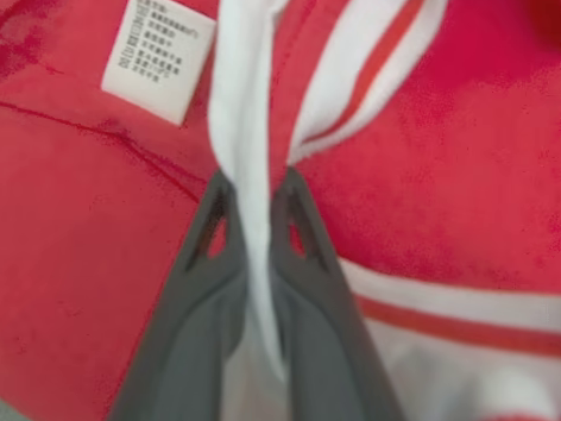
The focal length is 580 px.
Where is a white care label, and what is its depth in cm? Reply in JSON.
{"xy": [157, 51], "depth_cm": 16.4}
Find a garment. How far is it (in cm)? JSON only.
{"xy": [2, 203], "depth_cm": 16.8}
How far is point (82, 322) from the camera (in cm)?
16.1
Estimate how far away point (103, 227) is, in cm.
16.7
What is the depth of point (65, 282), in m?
0.163
